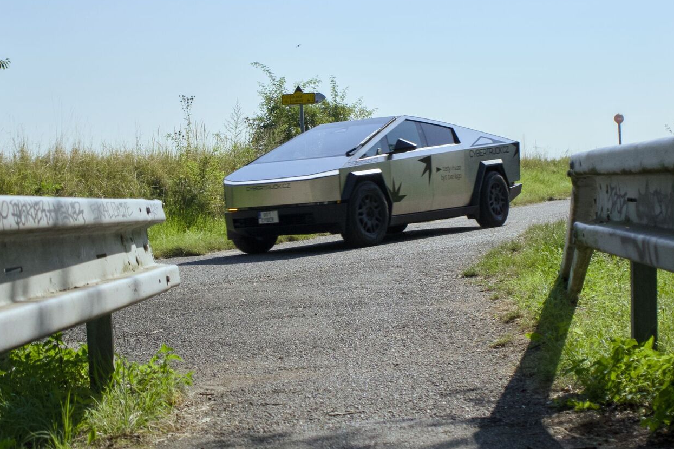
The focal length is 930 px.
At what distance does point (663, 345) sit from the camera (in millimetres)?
3904

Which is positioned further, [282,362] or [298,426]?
[282,362]

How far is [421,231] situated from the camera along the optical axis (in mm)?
13179

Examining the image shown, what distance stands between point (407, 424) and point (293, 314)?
258 cm

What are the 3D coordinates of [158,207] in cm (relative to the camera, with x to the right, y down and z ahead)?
(-76, -7, 401)

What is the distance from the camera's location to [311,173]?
1088cm

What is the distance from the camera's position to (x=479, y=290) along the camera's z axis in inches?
250

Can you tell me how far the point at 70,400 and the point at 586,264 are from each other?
2608mm

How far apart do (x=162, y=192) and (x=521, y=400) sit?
14.1 metres

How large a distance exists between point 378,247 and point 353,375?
6111 mm

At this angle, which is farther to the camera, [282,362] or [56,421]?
[282,362]

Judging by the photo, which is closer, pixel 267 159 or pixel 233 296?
pixel 233 296

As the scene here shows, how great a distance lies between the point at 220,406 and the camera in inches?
151

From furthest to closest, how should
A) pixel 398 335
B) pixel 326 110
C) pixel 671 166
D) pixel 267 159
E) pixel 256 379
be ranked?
pixel 326 110, pixel 267 159, pixel 398 335, pixel 256 379, pixel 671 166

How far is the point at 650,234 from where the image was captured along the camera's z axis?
3.27 m

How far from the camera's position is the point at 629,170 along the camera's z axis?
3518 mm

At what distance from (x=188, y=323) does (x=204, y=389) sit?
1.73 m

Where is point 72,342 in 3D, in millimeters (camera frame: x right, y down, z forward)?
(-1572, 699, 5622)

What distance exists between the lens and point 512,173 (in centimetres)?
1358

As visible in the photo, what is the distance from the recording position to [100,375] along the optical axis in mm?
3795

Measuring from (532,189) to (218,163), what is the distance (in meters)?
8.79

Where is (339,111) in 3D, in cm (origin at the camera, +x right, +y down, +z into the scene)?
(7, -344, 2819)

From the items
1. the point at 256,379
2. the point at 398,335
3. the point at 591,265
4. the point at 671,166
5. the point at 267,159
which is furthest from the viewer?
the point at 267,159
